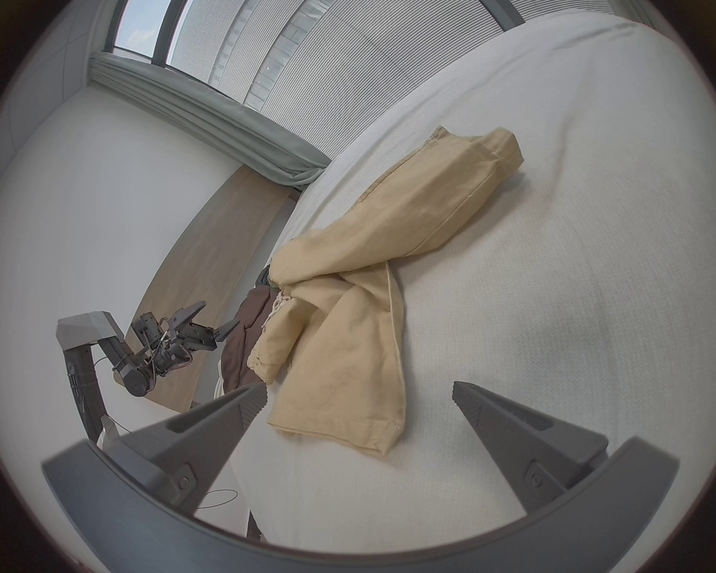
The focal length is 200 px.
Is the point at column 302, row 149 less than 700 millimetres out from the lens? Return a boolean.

false

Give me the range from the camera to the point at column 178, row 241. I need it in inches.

approximately 30.7 inches

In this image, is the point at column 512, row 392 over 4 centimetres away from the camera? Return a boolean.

true

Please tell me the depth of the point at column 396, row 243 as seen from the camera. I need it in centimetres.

approximately 16.9 centimetres

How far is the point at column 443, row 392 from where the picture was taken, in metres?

approximately 0.112 metres

